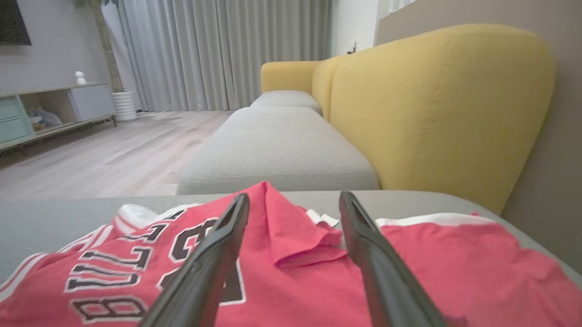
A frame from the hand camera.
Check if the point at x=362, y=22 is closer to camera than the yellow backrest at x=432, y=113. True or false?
False.

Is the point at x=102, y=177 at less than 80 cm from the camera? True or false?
False.

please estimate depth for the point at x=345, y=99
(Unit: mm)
The point at x=345, y=99 sits 1108 mm from the camera.

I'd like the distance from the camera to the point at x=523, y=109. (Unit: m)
Along the camera's viewing axis, the point at x=523, y=109 is 0.448 m out.

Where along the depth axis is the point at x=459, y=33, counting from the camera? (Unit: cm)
The z-distance from the camera to the point at x=459, y=33 is 43.7 cm.

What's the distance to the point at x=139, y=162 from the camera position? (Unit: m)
The camera sees the point at x=139, y=162 at a depth of 1.563 m.

